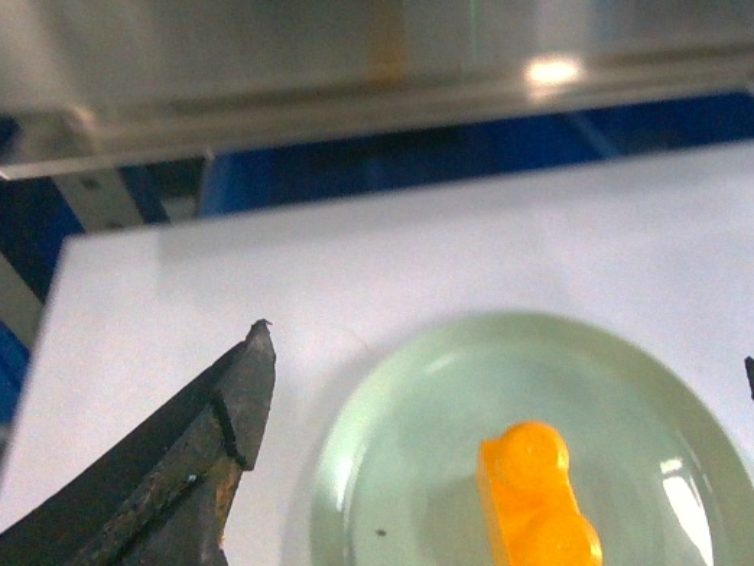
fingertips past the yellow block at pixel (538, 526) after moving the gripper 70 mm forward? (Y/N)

Y

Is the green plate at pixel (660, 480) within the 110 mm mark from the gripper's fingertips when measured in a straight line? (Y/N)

N

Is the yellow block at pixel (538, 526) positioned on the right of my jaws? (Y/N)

Y

